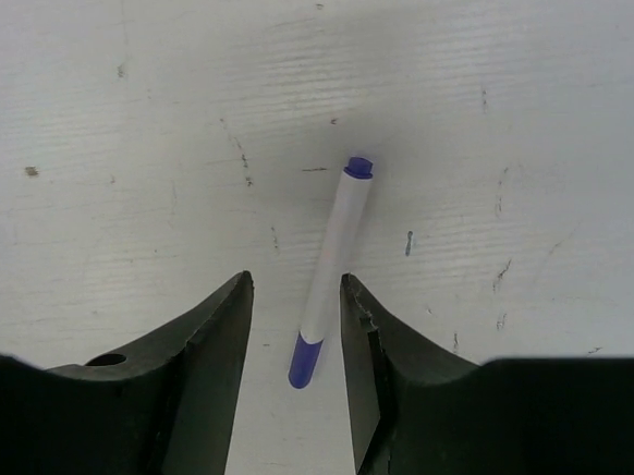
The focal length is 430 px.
Quick sanity check: the purple-ended pen near (333, 255) more than 0.3 meters out from the camera? Reply YES or NO.
Answer: NO
Distance between pixel (491, 455) and the table near (96, 100) please
I need it in meters.
Answer: Just about 0.212 meters.
Could you estimate how far the table near (96, 100) is from the camera (meters)?
Answer: About 0.194 meters.
Between pixel (379, 365) and the purple-ended pen near (333, 255), how far is it (meters)?
Answer: Close to 0.126 meters.
Given pixel (491, 455) and pixel (379, 365), return the one farther from the camera.
Answer: Pixel (379, 365), it's more distant.
Verify: pixel (532, 204) has smaller depth from the camera than pixel (372, 424). Reply YES or NO.
Answer: NO
